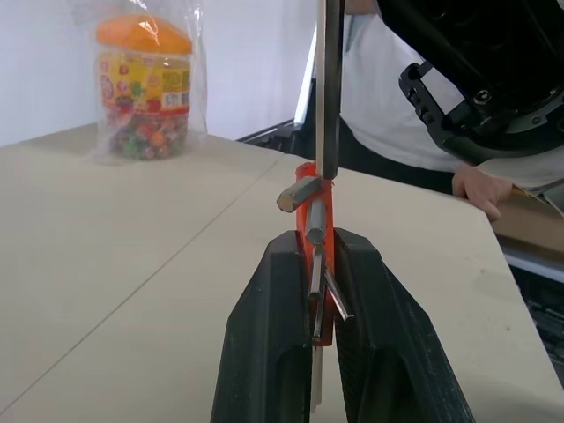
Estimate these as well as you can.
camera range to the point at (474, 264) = 47.4 cm
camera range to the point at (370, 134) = 83.1 cm
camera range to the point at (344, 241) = 8.3 cm
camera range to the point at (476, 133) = 12.8 cm
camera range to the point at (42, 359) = 25.5 cm
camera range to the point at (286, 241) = 8.6 cm
